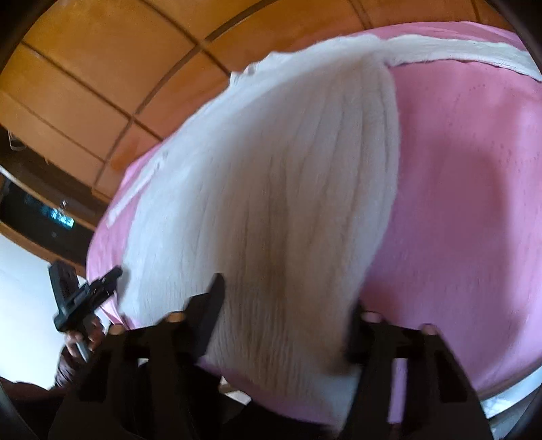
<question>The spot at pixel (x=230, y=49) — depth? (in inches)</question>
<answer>14.3 inches.</answer>
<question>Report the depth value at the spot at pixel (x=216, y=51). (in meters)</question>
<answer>0.368 meters.</answer>
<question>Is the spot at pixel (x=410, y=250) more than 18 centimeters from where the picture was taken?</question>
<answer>Nope.</answer>
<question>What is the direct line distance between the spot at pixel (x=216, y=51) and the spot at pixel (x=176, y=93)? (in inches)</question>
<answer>7.1 inches.</answer>
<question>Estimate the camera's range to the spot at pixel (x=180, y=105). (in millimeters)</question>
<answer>518 millimeters.</answer>
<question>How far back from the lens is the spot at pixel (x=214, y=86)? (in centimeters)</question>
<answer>46.6 centimeters.</answer>
